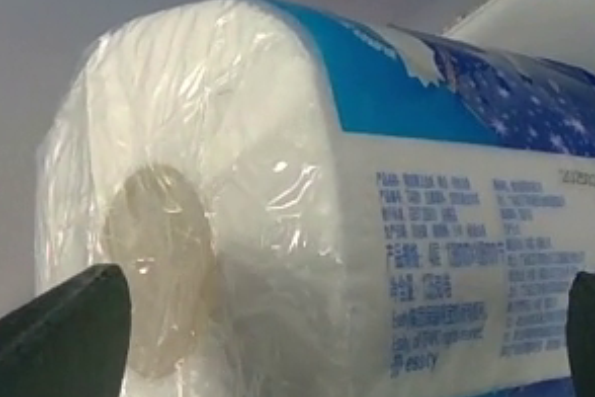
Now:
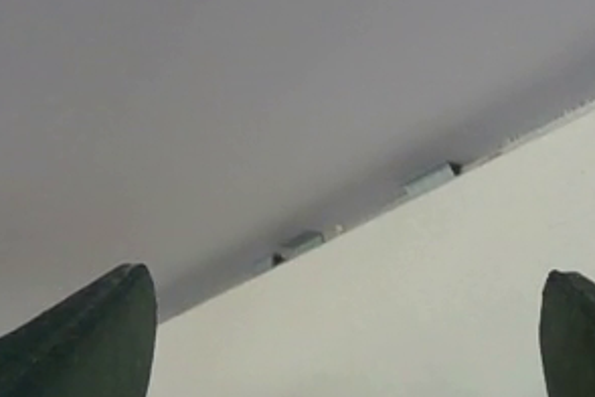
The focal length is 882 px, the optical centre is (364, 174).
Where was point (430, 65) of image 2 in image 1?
hidden
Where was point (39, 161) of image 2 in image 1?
out of view
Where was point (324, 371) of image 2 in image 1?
hidden
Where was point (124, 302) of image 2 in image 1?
on the gripper
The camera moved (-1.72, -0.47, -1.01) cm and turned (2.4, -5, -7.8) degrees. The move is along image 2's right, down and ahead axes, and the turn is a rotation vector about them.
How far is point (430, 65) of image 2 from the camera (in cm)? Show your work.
In image 1: hidden, so can't triangulate
Estimated depth ≈ 24.3 cm
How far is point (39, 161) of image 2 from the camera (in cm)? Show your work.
In image 1: out of view, so can't triangulate
Estimated depth ≈ 27.4 cm
